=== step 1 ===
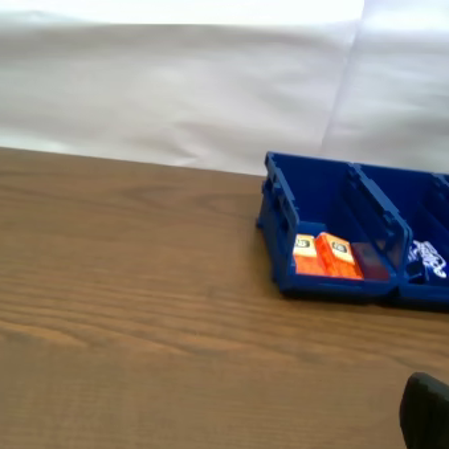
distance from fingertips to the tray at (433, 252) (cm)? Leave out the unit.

41.2

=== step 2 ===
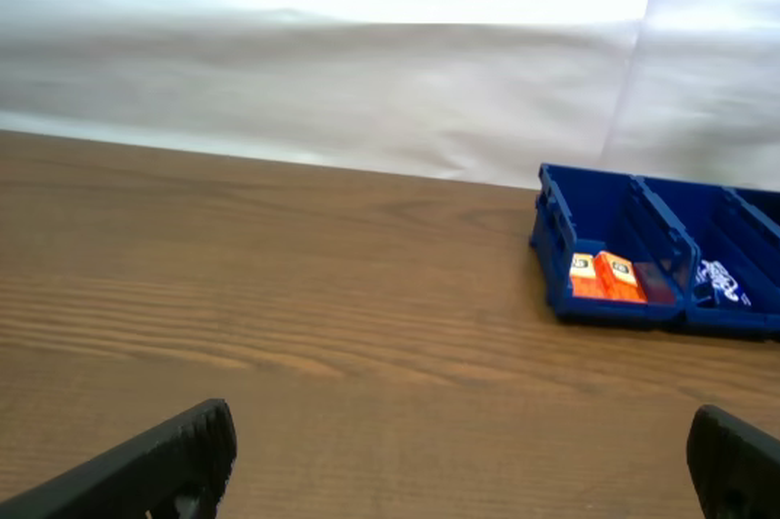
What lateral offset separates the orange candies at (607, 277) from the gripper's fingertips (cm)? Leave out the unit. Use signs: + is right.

12.6

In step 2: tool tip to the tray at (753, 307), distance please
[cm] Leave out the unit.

41.2

